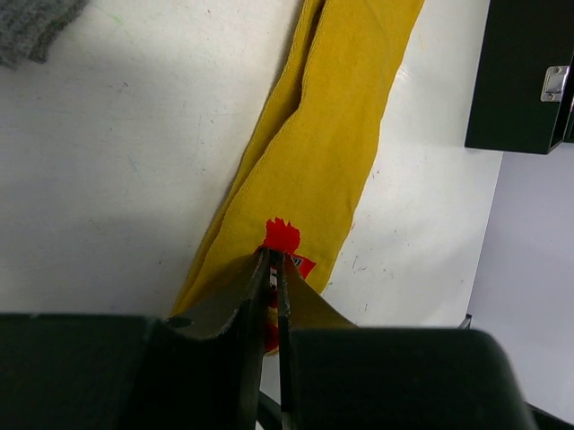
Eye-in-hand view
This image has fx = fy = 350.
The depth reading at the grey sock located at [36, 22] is 6.8 cm.
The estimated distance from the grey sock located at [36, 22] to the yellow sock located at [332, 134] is 12.3 cm.
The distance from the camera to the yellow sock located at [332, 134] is 16.8 cm.
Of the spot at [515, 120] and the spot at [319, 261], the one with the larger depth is the spot at [515, 120].
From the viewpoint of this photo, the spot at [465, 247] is 51.0 cm away.
